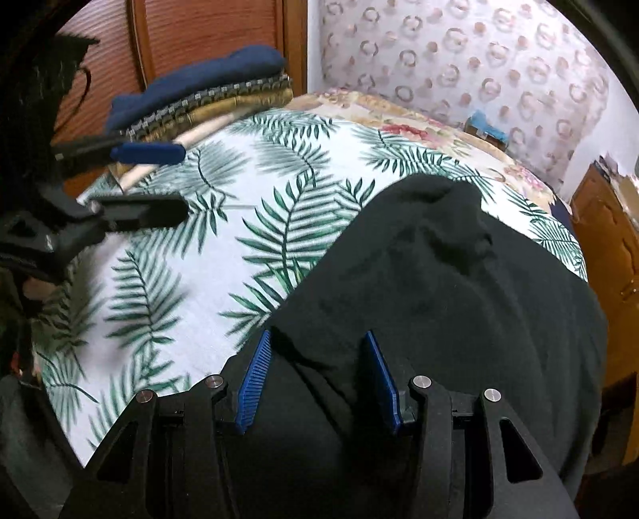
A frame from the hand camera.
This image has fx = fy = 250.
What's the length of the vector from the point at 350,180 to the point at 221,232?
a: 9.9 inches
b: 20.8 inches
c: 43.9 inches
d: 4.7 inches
d

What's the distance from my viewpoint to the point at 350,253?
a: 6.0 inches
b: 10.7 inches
a

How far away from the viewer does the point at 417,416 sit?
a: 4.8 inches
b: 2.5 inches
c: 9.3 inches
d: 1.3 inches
b

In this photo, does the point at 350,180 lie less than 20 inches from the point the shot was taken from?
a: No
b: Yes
b

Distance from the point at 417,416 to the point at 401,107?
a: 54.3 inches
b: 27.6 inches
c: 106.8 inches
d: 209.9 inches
a

